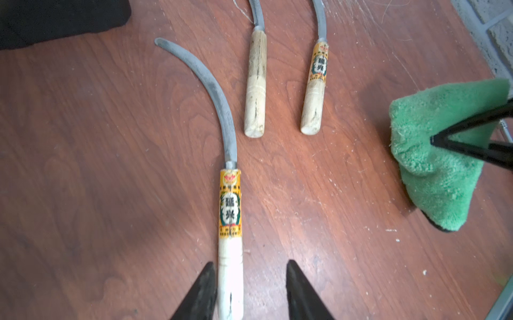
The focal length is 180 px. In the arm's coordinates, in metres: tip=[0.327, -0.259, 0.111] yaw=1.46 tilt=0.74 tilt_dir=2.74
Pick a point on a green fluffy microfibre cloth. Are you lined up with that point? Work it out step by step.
Green fluffy microfibre cloth: pixel (440, 174)
Where the gripper would land if lowered vertically: (231, 242)
Error right in the picture ≈ 0.241 m
Error up in the picture ≈ 0.065 m
Picture right, in the arm's axes = (cos(yaw), sin(yaw)) = (cos(1.46), sin(1.46)) = (0.111, 0.994)
Picture up, in the arm's axes = (-sin(yaw), cos(yaw)) = (-0.994, 0.111)
Move = error right * picture right + error up * picture up = 0.241 * (0.111, 0.994) + 0.065 * (-0.994, 0.111) = (-0.038, 0.247) m
New position = tip + move = (0.327, -0.259) + (-0.038, 0.247) = (0.289, -0.012) m
Distance to move = sqrt((-0.038)^2 + 0.247^2) = 0.250 m
Lined up (within 0.02 m)? 0.250 >= 0.02, so no
